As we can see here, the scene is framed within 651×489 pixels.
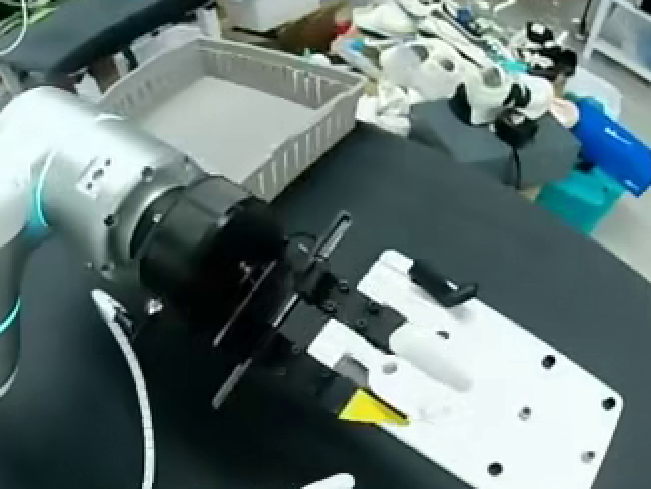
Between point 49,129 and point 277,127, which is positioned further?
point 277,127

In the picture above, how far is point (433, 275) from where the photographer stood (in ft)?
1.29

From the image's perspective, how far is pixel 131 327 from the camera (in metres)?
0.41

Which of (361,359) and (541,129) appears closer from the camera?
(361,359)

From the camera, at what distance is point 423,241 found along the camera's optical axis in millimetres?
459

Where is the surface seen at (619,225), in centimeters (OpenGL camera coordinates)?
(120.6, 15.2, -145.5)

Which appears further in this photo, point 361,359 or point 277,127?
point 277,127

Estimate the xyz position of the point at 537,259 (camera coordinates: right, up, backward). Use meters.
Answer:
(0.242, -0.007, -0.442)

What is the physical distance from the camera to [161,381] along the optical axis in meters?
0.37

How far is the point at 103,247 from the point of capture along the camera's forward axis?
225 millimetres

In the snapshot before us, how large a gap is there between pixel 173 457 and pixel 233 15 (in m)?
1.81

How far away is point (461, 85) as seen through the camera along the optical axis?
2.495ft

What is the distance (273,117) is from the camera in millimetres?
609

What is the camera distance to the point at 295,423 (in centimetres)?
34.5

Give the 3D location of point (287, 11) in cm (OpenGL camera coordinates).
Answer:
(-15.5, 101.2, -160.7)

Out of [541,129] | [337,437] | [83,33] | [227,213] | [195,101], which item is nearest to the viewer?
[227,213]

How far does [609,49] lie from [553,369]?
3.06 m

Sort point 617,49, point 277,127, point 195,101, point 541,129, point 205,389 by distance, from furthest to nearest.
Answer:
point 617,49, point 541,129, point 195,101, point 277,127, point 205,389

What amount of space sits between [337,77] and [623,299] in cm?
45.8

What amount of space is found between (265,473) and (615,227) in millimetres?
1701

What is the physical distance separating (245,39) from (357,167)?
4.763 ft

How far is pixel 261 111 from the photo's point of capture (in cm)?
62.2

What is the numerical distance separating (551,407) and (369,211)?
0.29 m
